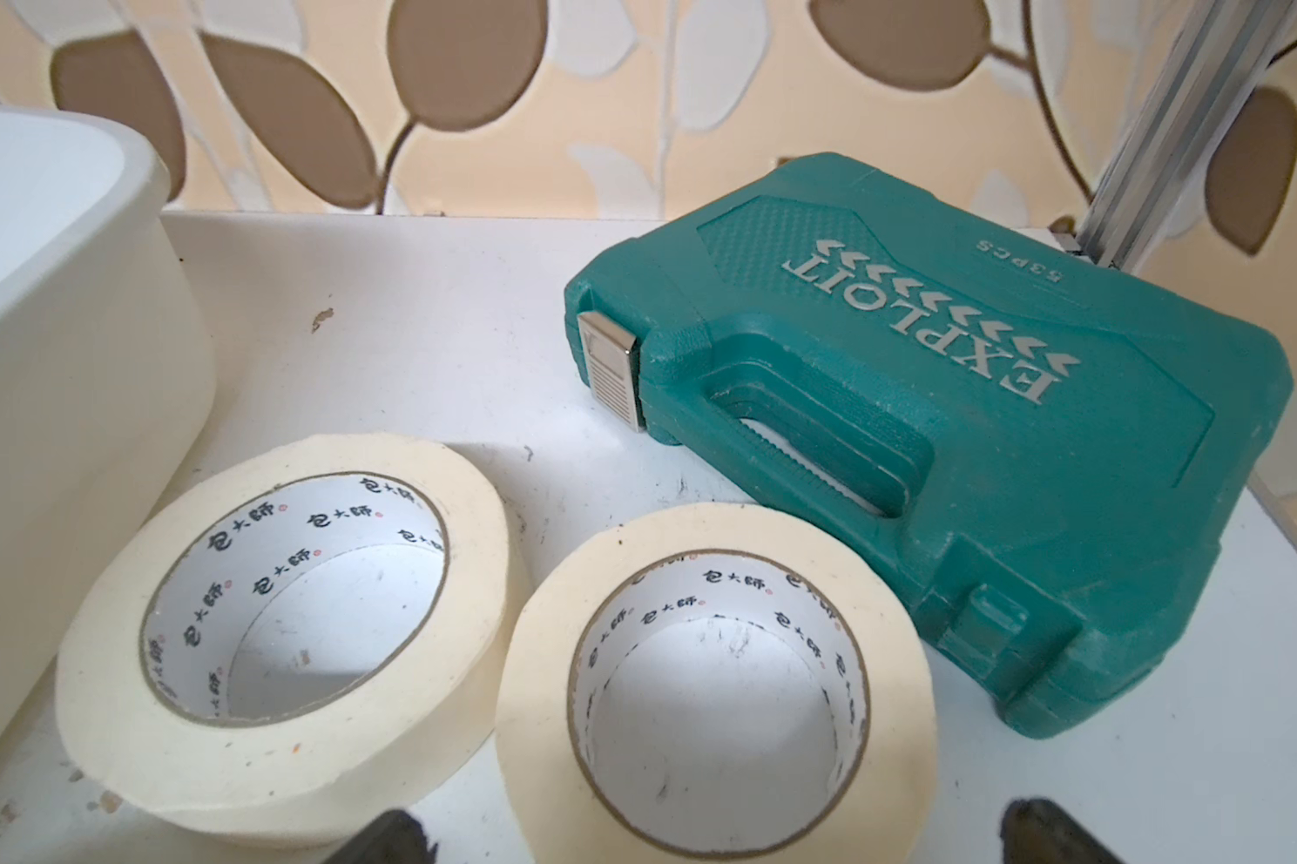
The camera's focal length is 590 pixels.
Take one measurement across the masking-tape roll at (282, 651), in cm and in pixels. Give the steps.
True span ≈ 11.7 cm
Edges: (236, 838), (341, 436)
Apparent span = √((341 - 236)² + (838 - 436)²) = 415 px
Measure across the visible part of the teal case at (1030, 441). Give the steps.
True span ≈ 23.4 cm
Edges: (727, 196), (1204, 582)
Apparent span = √((1204 - 727)² + (582 - 196)²) = 614 px
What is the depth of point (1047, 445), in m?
0.194
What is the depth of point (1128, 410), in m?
0.205
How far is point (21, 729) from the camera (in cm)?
17.5
